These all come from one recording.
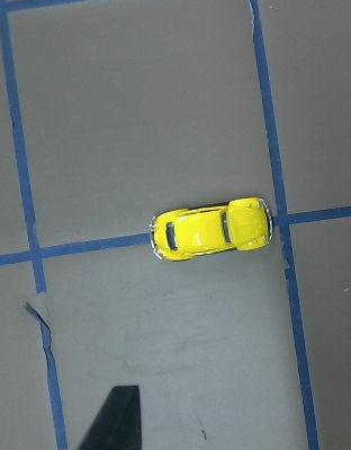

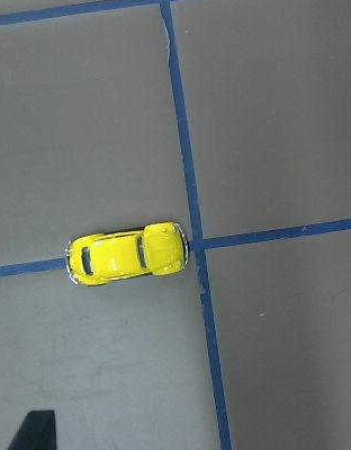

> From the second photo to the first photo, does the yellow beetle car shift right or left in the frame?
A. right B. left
A. right
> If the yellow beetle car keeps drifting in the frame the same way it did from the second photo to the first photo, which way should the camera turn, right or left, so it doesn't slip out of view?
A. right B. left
A. right
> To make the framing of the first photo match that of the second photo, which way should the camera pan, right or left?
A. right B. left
A. right
